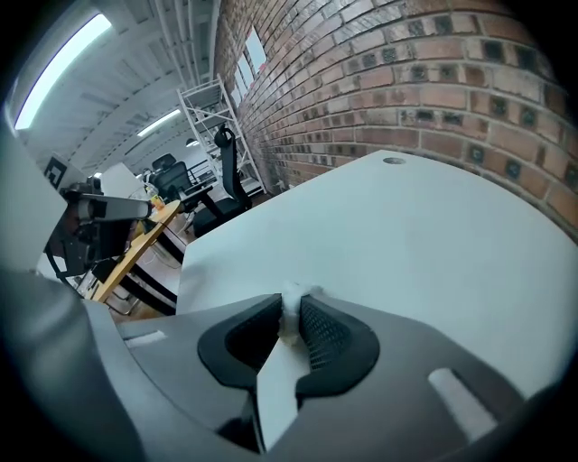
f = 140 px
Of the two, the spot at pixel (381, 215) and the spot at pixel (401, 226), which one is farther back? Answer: spot at pixel (381, 215)
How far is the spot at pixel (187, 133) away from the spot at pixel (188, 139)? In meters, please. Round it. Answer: 0.2
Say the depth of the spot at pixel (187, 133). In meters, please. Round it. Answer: 3.3
